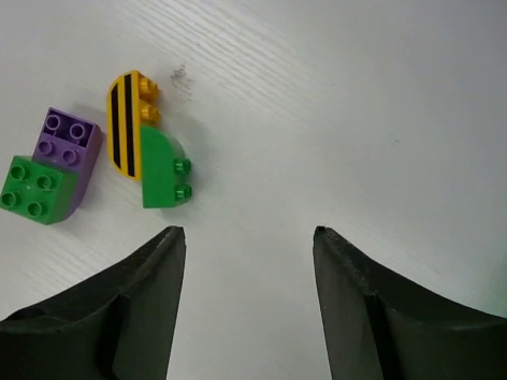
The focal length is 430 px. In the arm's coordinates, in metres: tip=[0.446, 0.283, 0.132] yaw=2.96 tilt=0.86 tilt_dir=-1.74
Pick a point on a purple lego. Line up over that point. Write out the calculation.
Purple lego: at (69, 145)
Spot straight below the gripper: (254, 211)
Error right in the picture ~ -0.111 m
Error up in the picture ~ 0.042 m
Picture right, in the arm's axes = (cos(yaw), sin(yaw)) = (cos(2.96), sin(2.96)) = (-0.984, 0.181)
Picture up, in the arm's axes = (-sin(yaw), cos(yaw)) = (-0.181, -0.984)
Move = error right * picture right + error up * picture up = -0.111 * (-0.984, 0.181) + 0.042 * (-0.181, -0.984) = (0.102, -0.061) m
Goal = tip + move = (0.446, 0.283) + (0.102, -0.061) = (0.548, 0.222) m
Length of the move = sqrt(0.102**2 + (-0.061)**2) = 0.119 m
Already lined up (within 0.02 m)? 0.119 >= 0.02, so no
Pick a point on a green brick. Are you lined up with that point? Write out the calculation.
Green brick: at (38, 191)
Spot straight below the gripper: (254, 211)
Error right in the picture ~ -0.121 m
Error up in the picture ~ 0.014 m
Picture right, in the arm's axes = (cos(yaw), sin(yaw)) = (cos(2.96), sin(2.96)) = (-0.984, 0.181)
Picture up, in the arm's axes = (-sin(yaw), cos(yaw)) = (-0.181, -0.984)
Move = error right * picture right + error up * picture up = -0.121 * (-0.984, 0.181) + 0.014 * (-0.181, -0.984) = (0.117, -0.036) m
Goal = tip + move = (0.446, 0.283) + (0.117, -0.036) = (0.563, 0.247) m
Length of the move = sqrt(0.117**2 + (-0.036)**2) = 0.122 m
Lined up (within 0.02 m)? 0.122 >= 0.02, so no
